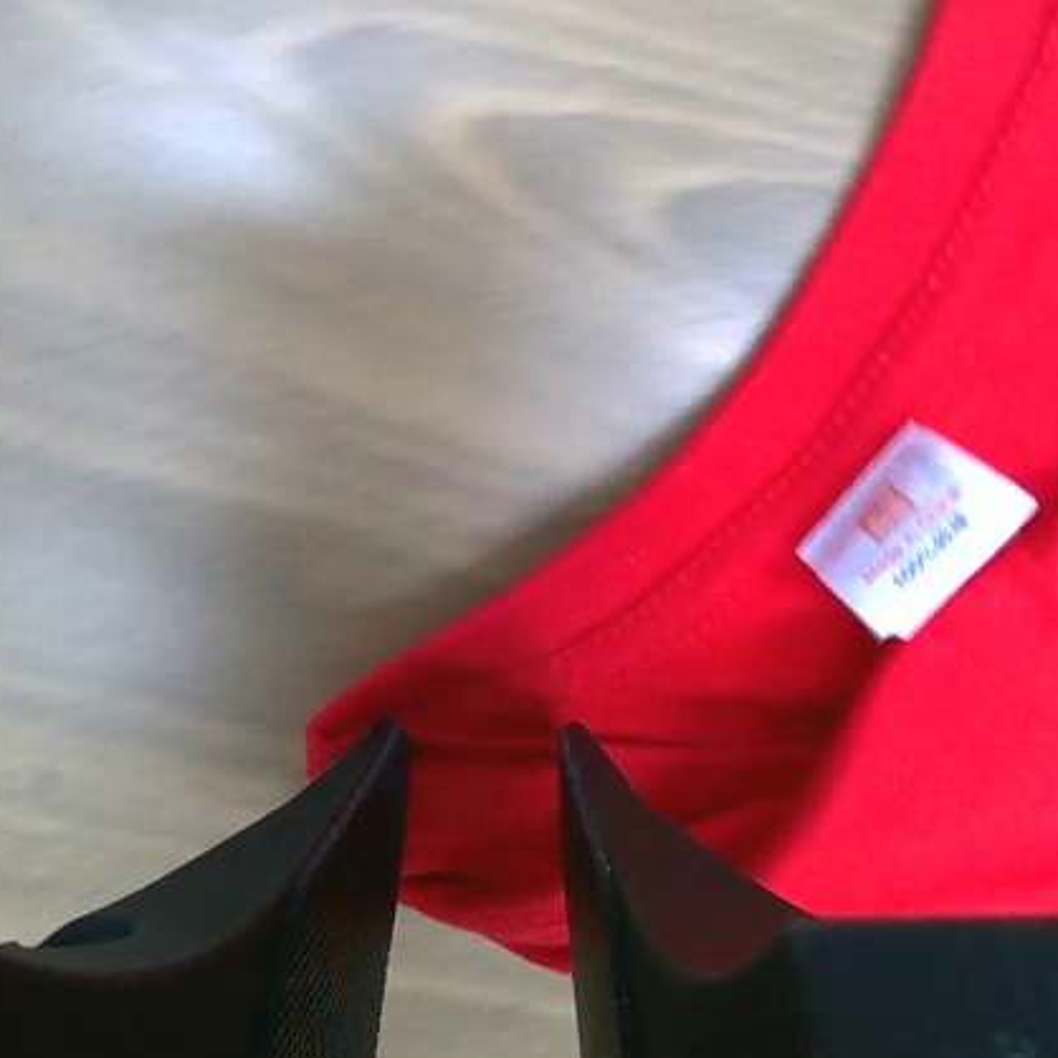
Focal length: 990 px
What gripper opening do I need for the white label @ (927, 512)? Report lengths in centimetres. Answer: 2.6 centimetres
